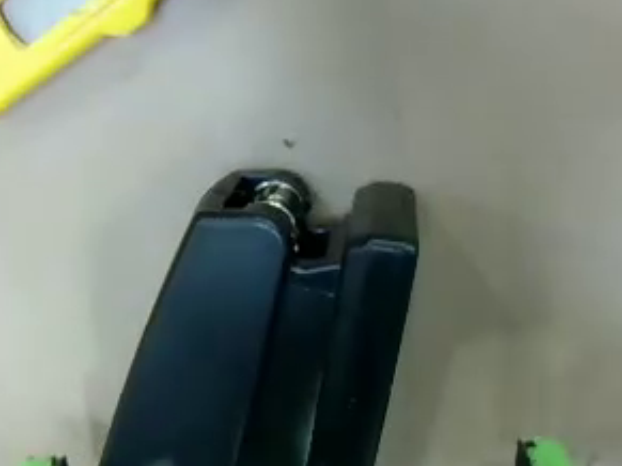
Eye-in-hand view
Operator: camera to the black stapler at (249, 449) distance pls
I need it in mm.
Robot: 122
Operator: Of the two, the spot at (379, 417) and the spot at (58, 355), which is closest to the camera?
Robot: spot at (379, 417)
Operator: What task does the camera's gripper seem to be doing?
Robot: It seems to be approaching the dark object on the surface, perhaps to pick it up.
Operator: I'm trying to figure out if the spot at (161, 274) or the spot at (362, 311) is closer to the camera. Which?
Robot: spot at (362, 311)
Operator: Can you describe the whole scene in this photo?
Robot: A dark, glossy object that looks like a stapler lies on a plain light grey surface, with a metal spring or coil visible near its end. Part of a yellow object shows in the top left corner. Small bits of bright green, likely the tips of the gripper, poke in at the bottom edge.
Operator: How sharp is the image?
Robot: Rather soft and slightly blurry
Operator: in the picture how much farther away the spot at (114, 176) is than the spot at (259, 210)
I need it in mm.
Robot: 26
